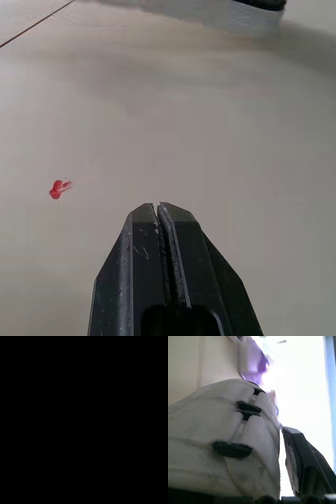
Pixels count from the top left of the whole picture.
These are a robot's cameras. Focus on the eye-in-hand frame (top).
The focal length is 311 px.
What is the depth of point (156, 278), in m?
0.06
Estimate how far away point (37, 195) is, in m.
0.18
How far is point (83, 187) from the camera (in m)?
0.18
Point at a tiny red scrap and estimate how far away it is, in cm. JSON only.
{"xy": [57, 188], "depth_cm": 18.2}
